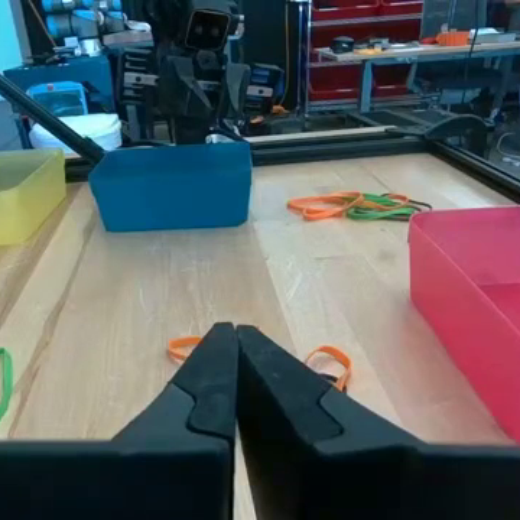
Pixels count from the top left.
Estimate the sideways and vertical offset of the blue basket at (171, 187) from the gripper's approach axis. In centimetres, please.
Left by 3.6 cm / down by 4.7 cm
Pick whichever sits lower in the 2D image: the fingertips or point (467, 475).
Point (467, 475)
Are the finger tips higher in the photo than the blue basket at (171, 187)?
No
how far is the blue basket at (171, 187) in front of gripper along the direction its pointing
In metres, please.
Approx. 0.411 m
